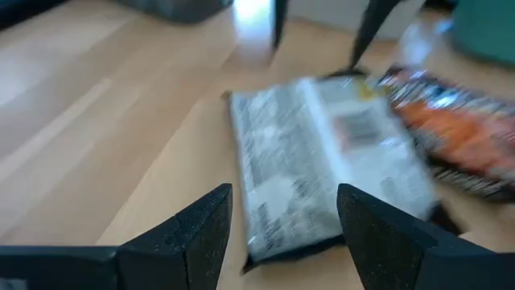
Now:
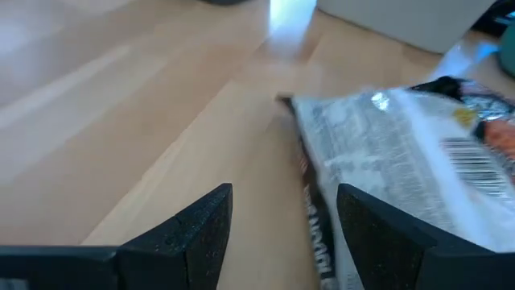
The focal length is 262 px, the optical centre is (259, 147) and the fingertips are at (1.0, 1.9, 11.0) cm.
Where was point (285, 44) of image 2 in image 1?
[251, 52]
